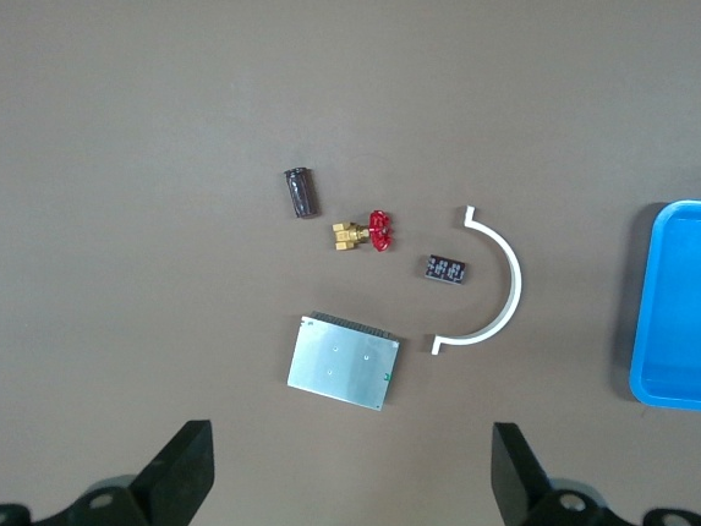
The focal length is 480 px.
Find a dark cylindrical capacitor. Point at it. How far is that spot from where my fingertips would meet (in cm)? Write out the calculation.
Where the fingertips would meet: at (352, 448), depth ≈ 16.4 cm
Dark cylindrical capacitor: at (301, 192), depth ≈ 60.2 cm
Forward = object depth - fingertip depth = 60.2 - 16.4 = 43.8 cm
Right of the fingertips ≈ -9.2 cm
Down from the fingertips ≈ -15.9 cm
Total distance = √(forward² + right² + down²) = √(43.8² + (-9.2)² + (-15.9)²) = 47.5 cm
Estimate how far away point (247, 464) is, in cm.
68.9
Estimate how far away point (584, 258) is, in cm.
61.2
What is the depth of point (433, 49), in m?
0.589
